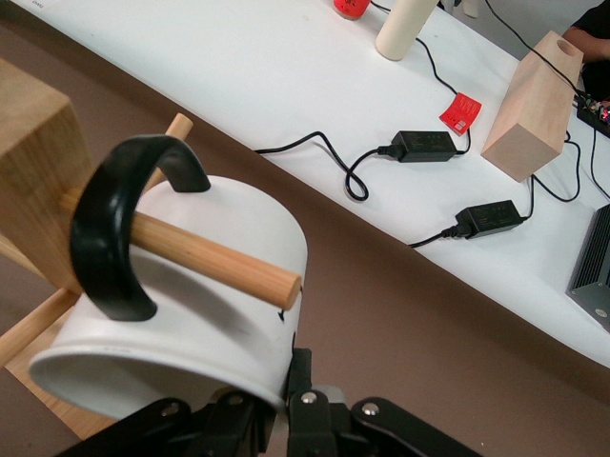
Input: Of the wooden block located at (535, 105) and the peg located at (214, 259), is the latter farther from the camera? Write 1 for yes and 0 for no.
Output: 0
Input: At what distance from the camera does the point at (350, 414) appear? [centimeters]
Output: 11
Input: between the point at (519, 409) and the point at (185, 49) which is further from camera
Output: point at (185, 49)
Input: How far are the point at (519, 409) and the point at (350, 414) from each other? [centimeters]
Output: 48
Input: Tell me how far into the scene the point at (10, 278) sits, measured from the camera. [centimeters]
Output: 36
